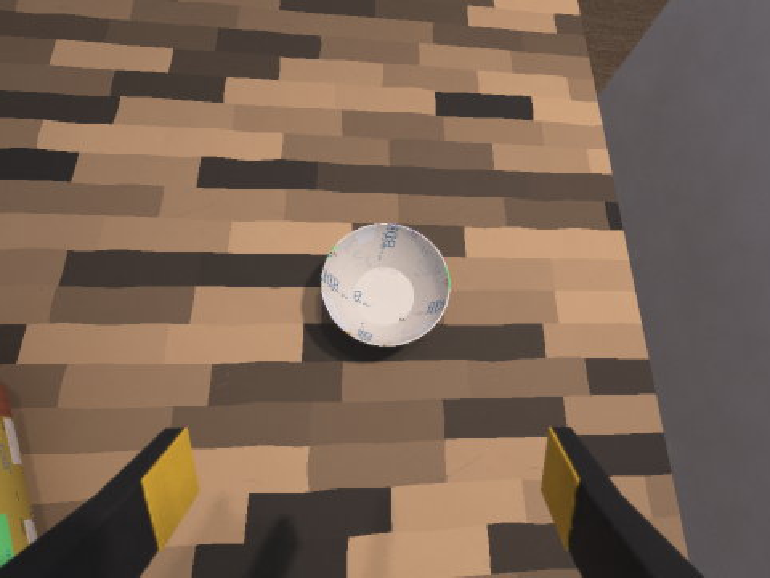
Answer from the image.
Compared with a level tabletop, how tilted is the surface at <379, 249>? about 56 deg
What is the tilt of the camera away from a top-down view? about 17 deg
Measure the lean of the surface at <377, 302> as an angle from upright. about 90 deg
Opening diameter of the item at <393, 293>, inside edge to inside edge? about 3.5 inches
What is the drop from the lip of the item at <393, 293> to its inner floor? about 1.4 inches
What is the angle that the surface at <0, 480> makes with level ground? about 83 deg
